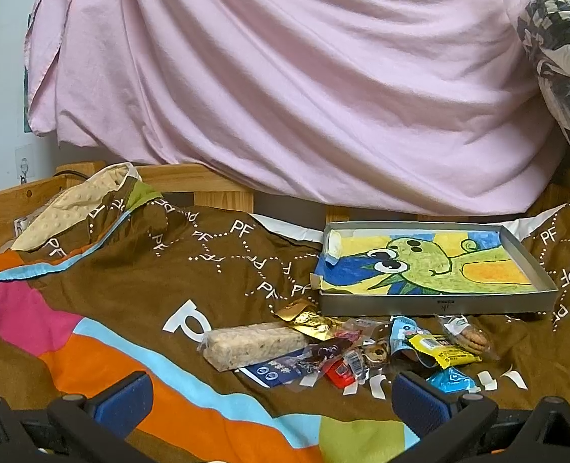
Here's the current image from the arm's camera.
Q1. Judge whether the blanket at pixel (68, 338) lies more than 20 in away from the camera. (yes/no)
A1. No.

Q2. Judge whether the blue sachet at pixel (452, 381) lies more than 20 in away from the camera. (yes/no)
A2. No.

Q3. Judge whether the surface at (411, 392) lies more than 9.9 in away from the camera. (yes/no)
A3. No.

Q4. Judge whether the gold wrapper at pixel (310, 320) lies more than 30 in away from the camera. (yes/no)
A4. No.

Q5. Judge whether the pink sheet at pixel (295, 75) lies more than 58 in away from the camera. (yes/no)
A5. No.

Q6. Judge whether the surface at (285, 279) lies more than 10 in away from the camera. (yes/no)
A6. Yes.

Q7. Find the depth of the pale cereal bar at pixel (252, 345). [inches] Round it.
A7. 14

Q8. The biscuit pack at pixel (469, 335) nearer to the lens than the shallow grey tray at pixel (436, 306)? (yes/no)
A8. Yes.

